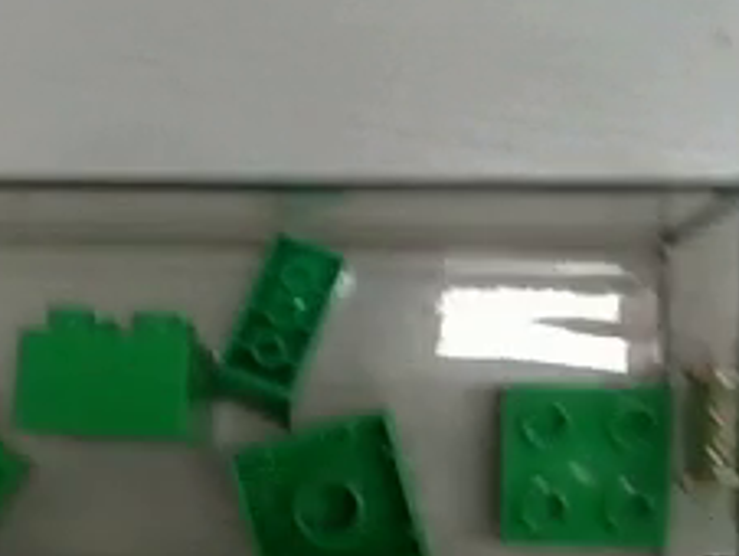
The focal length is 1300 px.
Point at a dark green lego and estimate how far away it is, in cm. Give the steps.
Pixel: (580, 449)
Edges: (501, 466), (668, 466)
Apparent span = 668 − 501 = 167 px
Real span ≈ 3.2 cm
Distance = focal length × real span / apparent span = 1300 × 3.2 / 167 = 24.9 cm
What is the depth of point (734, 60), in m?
0.26
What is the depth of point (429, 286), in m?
0.27
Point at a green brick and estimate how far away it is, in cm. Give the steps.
Pixel: (93, 381)
Edges: (16, 369), (205, 380)
Apparent span = √((205 − 16)² + (380 − 369)²) = 189 px
Real span ≈ 3.5 cm
Distance = focal length × real span / apparent span = 1300 × 3.5 / 189 = 24.1 cm
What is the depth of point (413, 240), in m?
0.26
